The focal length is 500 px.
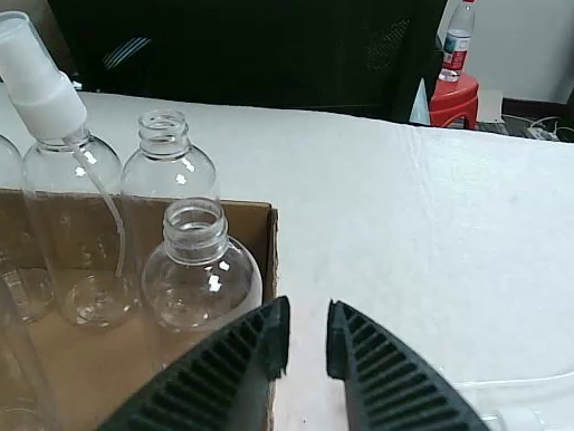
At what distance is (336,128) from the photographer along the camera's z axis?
43.4 centimetres

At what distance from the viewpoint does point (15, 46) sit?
17.4 centimetres

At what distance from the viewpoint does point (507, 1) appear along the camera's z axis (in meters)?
1.846

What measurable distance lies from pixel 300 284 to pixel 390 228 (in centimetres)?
8.2

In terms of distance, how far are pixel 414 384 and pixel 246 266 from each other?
78 millimetres

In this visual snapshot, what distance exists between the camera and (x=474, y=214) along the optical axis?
0.351 metres

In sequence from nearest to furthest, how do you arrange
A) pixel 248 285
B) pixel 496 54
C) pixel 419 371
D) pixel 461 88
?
pixel 419 371
pixel 248 285
pixel 461 88
pixel 496 54

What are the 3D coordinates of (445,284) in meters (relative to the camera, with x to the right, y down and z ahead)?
(0.095, 0.041, 0.296)

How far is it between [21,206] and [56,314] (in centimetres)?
5.8

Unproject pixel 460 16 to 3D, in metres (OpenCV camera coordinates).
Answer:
(0.424, -0.487, 1.231)

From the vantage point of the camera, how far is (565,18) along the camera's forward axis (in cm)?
186.2

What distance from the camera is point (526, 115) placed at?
6.936 feet

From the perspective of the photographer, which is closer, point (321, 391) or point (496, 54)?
point (321, 391)

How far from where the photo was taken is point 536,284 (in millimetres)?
300

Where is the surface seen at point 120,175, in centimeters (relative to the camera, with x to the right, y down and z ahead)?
(-7.0, -1.6, 21.8)

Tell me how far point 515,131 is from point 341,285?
1995 mm

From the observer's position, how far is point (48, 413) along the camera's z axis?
0.698 feet

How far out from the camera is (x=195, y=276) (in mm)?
155

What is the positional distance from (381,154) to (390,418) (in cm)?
33.4

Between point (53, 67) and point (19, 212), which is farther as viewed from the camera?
point (19, 212)

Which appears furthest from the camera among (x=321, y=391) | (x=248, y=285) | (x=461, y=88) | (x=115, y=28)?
(x=461, y=88)

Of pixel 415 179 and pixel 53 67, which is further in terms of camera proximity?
pixel 415 179

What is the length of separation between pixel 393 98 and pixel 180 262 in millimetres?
525
